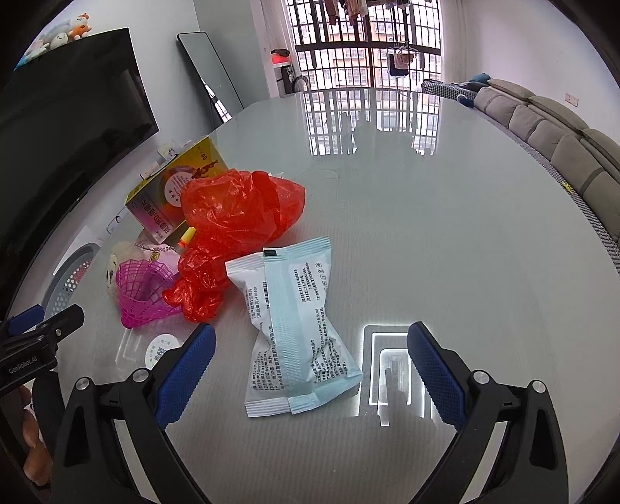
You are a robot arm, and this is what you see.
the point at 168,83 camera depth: 1118 mm
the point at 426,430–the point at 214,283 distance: 178 mm
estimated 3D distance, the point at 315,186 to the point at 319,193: 17 mm
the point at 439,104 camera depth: 583 mm
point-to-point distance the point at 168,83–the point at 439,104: 1756 mm
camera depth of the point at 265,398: 127 mm
